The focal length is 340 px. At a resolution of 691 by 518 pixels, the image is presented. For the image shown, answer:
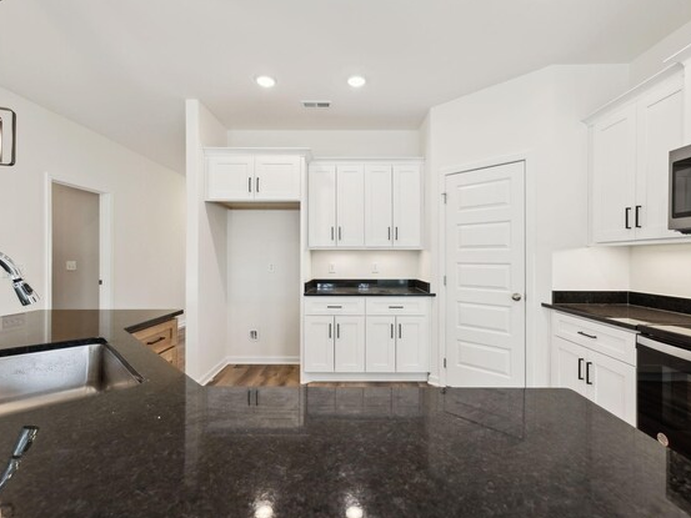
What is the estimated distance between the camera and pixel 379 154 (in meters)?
3.95

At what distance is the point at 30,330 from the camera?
1.50 metres

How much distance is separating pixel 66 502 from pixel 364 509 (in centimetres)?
38

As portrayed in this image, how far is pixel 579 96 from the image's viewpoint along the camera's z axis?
261 cm

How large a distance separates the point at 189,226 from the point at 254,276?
3.34 ft

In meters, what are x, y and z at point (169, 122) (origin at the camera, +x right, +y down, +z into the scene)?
(-1.93, -1.49, 3.73)

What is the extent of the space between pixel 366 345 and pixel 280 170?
6.40 feet

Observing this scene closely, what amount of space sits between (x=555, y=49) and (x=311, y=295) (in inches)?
110

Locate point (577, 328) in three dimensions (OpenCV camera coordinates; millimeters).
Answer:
(1557, 470, 2257)

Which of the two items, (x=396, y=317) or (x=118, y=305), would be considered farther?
(x=118, y=305)

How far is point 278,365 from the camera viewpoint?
3942 mm

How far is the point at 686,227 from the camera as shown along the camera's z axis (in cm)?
165

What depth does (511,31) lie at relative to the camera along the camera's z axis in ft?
7.35

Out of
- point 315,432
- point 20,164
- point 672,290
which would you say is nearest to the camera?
point 315,432

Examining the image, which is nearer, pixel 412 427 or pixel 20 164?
pixel 412 427

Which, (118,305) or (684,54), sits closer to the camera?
(684,54)

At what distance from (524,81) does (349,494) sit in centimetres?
323

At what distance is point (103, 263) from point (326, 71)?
12.0ft

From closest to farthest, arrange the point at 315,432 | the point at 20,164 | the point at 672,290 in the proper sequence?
the point at 315,432 → the point at 672,290 → the point at 20,164

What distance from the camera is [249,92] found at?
10.1ft

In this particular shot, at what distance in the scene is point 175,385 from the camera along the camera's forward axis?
35.0 inches

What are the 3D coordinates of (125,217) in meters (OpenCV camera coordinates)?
(-2.94, -0.55, 4.55)

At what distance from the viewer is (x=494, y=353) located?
9.41 feet
